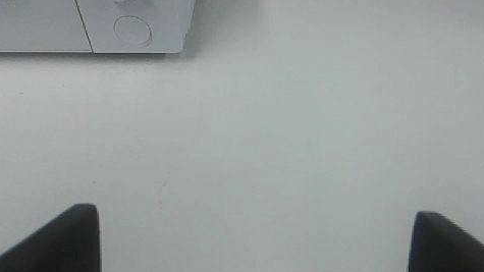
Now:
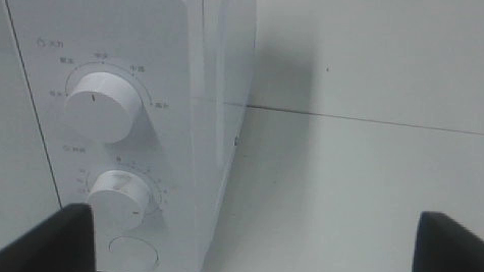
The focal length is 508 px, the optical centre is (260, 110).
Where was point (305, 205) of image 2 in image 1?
[259, 6]
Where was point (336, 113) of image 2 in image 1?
out of view
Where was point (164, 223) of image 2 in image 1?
out of view
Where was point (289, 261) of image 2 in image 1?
[249, 39]
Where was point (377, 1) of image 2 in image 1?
out of view
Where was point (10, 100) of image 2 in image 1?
out of view
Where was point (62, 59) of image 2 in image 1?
out of view
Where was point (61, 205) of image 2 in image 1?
out of view
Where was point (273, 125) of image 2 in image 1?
out of view
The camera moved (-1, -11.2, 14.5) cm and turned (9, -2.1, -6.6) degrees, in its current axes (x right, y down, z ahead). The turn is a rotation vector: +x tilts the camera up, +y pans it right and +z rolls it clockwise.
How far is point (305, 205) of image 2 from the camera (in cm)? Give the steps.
In image 1: (259, 6)
Lens distortion: small
With the camera's turn undone = (259, 6) rotated by (-9, 2.1, 6.6) degrees = (285, 89)
Shift in y = 89 - 205 = -116 px
Pixels from centre = 89 - 110 = -21 px
Depth = (focal length * move down - pixels from centre * move ahead) / shift = (508 * (-11.2) - (-21) * 14.5) / (-116) = (-5689.6 - (-304.5)) / (-116) = -5385.1 / (-116) = 46.4 cm
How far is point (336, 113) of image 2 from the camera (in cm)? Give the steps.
In image 1: out of view, so can't triangulate
Estimated depth: about 57.4 cm
